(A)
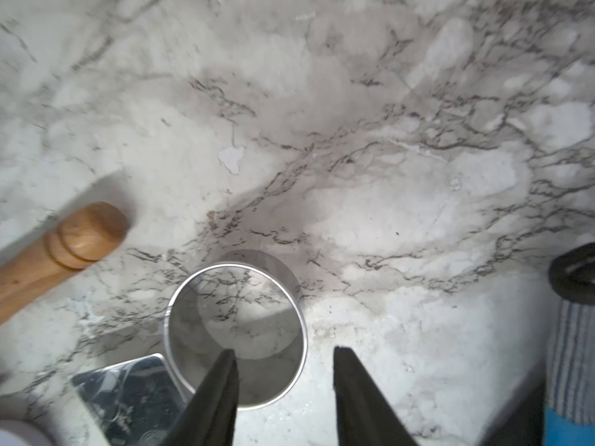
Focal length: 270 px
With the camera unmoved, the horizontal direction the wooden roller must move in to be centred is right.
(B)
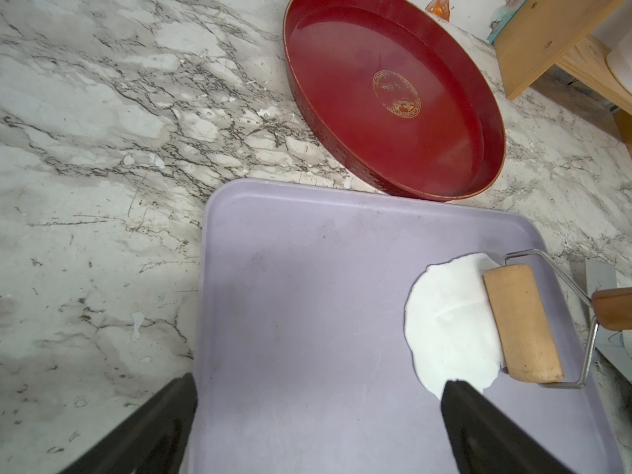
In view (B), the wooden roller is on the right.
